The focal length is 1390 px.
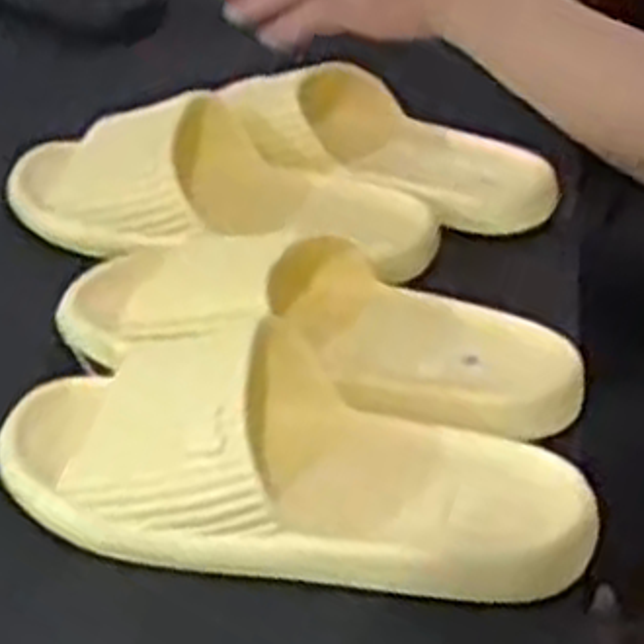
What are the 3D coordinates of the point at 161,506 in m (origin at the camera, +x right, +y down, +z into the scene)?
(-0.064, 0.073, 0.561)

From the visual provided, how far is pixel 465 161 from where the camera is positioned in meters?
0.865

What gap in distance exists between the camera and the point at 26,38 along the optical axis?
1.211 m

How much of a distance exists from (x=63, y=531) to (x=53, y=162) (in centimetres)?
28.9

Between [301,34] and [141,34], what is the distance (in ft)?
1.090

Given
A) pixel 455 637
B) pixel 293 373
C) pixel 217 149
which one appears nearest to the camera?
pixel 455 637

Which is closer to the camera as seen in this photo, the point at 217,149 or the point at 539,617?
the point at 539,617

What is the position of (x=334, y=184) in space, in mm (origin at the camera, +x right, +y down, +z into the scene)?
(7, -80, 810)

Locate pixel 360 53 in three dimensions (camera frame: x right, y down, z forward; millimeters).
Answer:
(24, -167, 860)

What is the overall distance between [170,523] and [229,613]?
1.73 inches

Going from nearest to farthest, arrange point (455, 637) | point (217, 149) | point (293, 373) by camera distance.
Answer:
point (455, 637), point (293, 373), point (217, 149)

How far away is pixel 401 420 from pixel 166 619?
0.138 m

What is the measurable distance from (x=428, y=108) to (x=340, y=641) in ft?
1.393

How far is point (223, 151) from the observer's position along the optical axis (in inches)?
31.85

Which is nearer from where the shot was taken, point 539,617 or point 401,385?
point 539,617

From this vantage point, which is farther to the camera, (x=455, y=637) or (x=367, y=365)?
(x=367, y=365)

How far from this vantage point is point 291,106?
0.826 meters

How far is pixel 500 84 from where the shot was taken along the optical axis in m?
0.825

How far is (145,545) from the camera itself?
566mm

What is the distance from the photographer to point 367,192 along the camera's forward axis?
80.1 cm

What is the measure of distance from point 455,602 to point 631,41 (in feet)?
1.292

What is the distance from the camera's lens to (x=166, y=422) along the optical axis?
0.576 m
